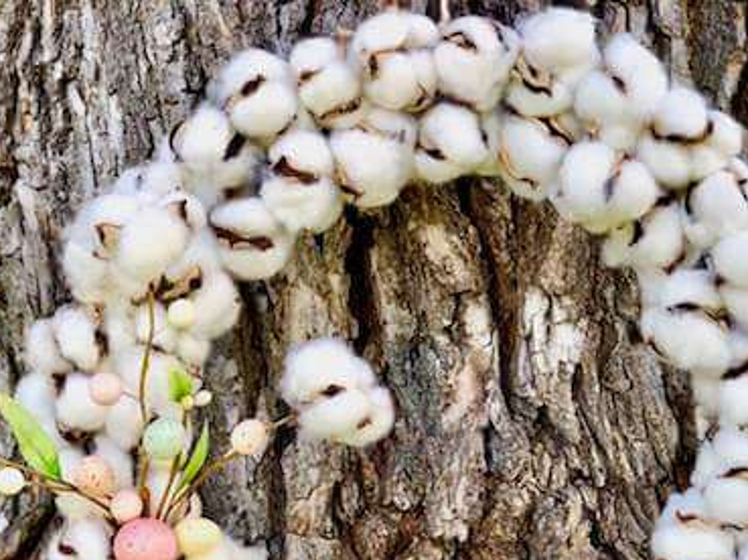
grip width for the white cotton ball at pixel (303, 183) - 4.9 cm.
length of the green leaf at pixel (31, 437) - 4.9 cm.
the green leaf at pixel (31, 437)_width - 1.4 cm.
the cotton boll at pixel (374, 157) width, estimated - 4.9 cm.
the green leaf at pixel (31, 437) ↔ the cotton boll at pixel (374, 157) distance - 21.5 cm.
